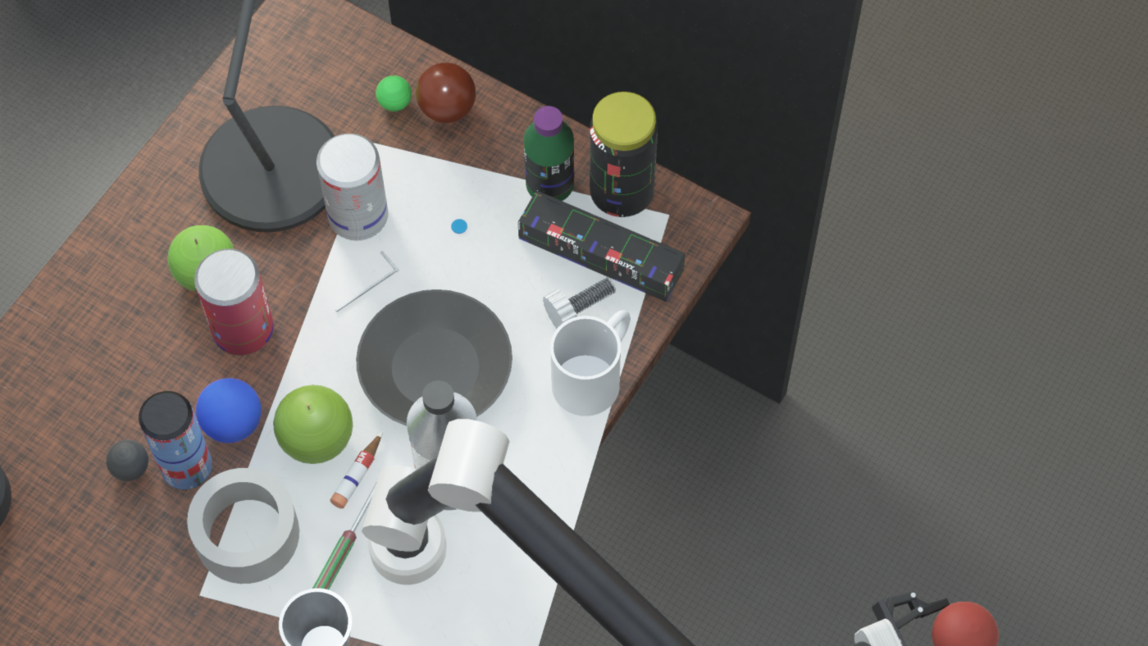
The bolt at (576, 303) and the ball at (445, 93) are 0.9 feet apart.
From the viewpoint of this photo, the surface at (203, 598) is 7.2 feet away.
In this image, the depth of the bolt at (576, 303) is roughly 7.5 feet.
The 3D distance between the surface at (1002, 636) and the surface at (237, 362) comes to 4.1 feet.
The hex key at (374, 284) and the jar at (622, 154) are 1.0 feet apart.
